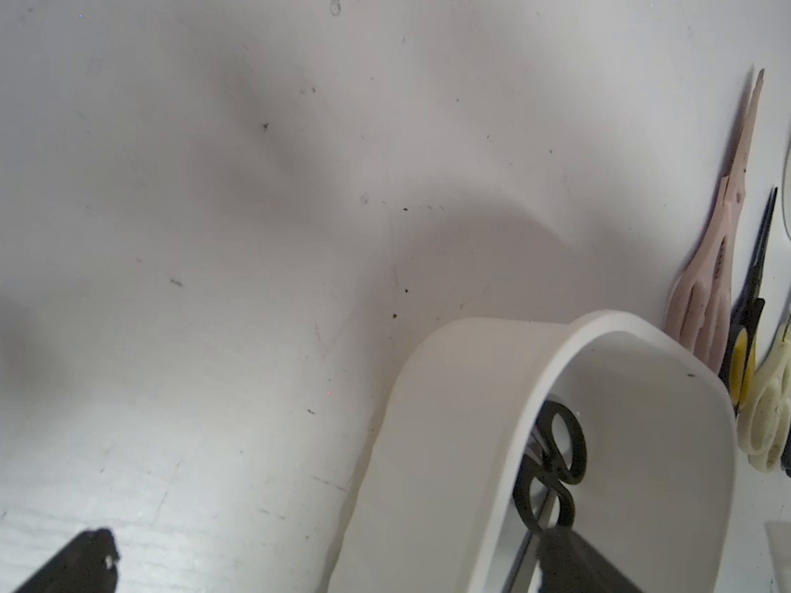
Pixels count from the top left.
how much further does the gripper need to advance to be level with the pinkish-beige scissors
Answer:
20.5 centimetres
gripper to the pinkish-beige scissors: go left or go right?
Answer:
Right
